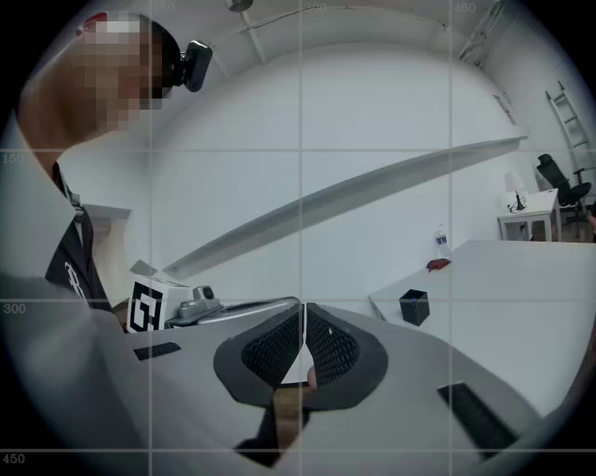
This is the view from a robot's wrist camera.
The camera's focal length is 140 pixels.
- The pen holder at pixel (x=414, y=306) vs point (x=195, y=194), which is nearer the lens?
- the pen holder at pixel (x=414, y=306)
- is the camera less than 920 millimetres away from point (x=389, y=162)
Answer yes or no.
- yes
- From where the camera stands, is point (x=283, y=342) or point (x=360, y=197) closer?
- point (x=283, y=342)
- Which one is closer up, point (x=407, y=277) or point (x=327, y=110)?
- point (x=327, y=110)
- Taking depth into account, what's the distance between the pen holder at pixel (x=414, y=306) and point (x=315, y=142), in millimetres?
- approx. 852 millimetres
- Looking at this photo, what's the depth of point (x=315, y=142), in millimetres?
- approx. 661 millimetres
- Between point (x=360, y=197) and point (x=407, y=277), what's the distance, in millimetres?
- approx. 599 millimetres
